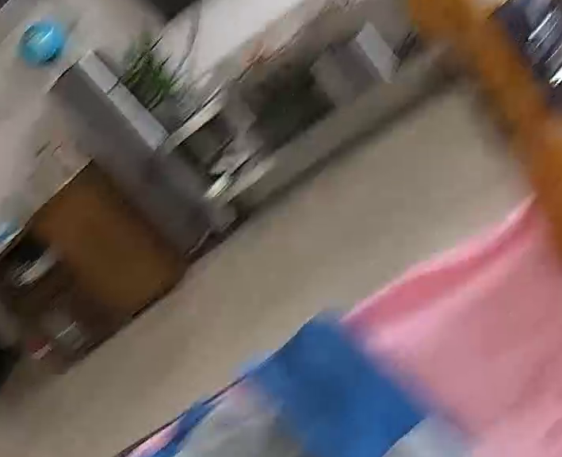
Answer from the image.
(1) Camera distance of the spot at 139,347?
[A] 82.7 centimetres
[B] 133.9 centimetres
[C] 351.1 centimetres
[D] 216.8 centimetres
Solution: D
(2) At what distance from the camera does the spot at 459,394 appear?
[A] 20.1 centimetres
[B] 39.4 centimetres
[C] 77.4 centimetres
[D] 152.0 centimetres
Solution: B
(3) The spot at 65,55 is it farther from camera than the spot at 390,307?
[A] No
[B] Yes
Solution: B
